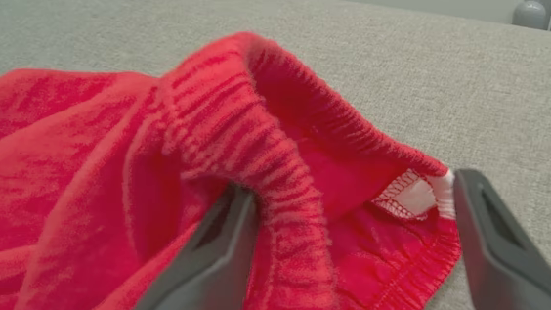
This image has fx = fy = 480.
the surface at (333,172) distance from lens:
15.2 centimeters
camera-to-surface at (505,116) distance:
24.6 centimeters
farther of the surface at (360,137) and the surface at (435,99):
The surface at (435,99)
